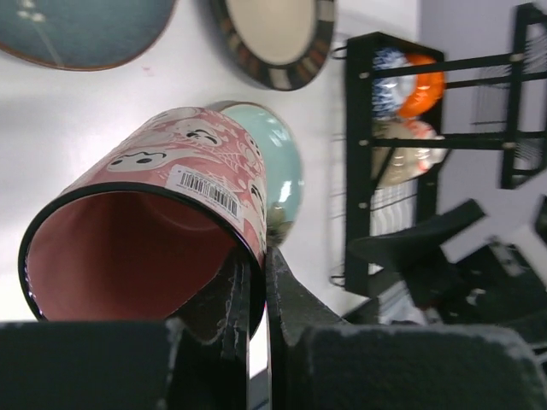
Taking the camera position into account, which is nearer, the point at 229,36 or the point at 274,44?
the point at 229,36

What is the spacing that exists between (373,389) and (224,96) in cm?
43.2

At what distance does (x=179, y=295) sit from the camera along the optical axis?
0.556 ft

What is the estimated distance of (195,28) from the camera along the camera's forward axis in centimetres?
39.5

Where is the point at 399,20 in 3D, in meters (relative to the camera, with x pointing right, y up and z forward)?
(0.235, 0.345, 0.696)

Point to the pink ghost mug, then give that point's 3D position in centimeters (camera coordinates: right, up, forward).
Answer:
(154, 214), at (-6.3, -0.5, 19.5)

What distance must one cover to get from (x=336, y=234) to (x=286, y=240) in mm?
130

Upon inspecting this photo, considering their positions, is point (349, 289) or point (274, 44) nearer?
point (274, 44)

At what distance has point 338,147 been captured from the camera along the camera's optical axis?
2.021 ft

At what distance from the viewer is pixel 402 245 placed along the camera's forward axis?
34.7 cm

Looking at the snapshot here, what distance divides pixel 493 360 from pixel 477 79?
0.85 m

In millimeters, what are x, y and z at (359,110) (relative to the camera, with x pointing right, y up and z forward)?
(128, 141, 559)

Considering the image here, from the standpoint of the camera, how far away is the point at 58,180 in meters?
0.31

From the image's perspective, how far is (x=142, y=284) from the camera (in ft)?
0.55

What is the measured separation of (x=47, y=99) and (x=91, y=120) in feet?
0.13

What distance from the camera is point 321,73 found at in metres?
0.56

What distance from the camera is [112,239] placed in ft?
0.55

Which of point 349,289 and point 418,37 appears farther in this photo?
point 418,37
